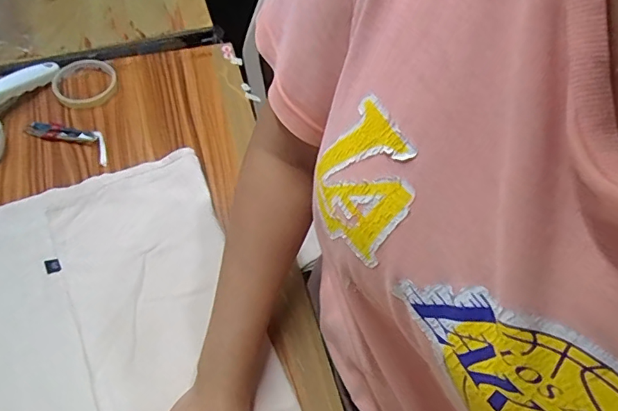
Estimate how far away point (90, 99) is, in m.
0.666
